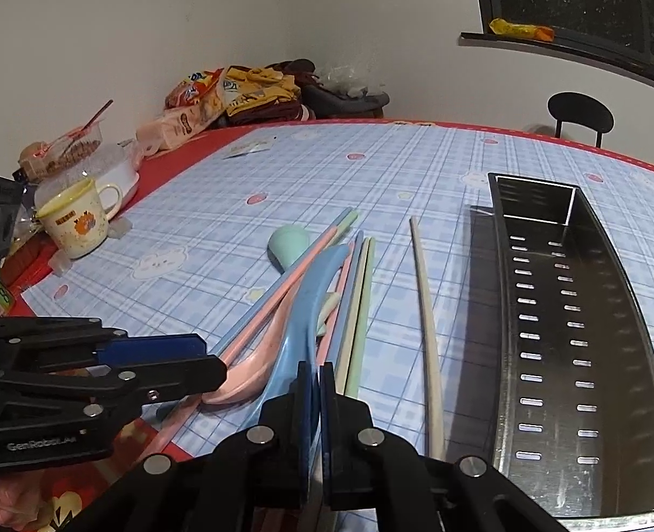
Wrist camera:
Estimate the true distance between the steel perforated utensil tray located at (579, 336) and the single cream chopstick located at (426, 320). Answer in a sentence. Measured in 3D, the distance from the steel perforated utensil tray located at (579, 336) to the single cream chopstick located at (426, 320) is 11.0 centimetres.
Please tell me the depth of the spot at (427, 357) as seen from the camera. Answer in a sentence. The range from the camera to the spot at (427, 357) is 18.0 centimetres.
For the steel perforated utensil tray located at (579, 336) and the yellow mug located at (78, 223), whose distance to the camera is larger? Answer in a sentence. Comparing how far the steel perforated utensil tray located at (579, 336) and the yellow mug located at (78, 223) are from the camera, the farther is the yellow mug.
